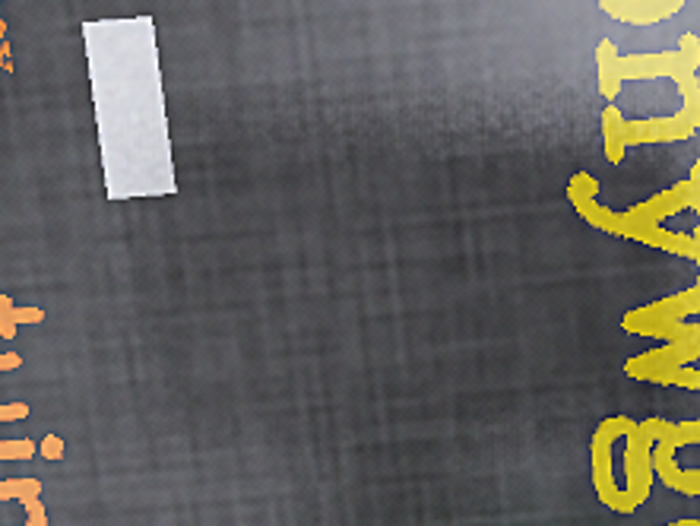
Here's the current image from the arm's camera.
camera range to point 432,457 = 13 cm
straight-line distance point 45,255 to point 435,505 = 4 cm
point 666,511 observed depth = 12 cm
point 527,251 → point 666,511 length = 3 cm
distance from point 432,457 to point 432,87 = 3 cm
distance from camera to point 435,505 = 13 cm
